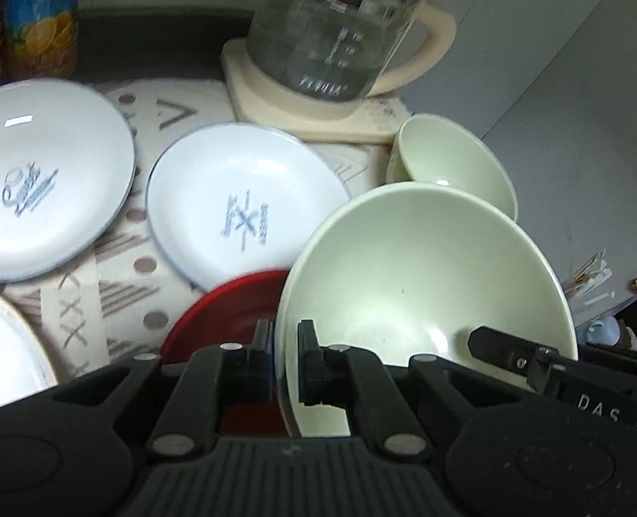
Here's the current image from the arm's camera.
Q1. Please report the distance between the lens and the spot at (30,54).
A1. 26.7 cm

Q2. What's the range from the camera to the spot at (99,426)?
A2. 5.9 cm

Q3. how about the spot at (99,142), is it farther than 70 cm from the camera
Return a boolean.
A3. false

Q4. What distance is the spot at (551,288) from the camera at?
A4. 17.8 cm

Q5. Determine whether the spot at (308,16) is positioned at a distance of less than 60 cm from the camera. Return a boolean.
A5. true

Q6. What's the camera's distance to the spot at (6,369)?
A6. 19.4 cm

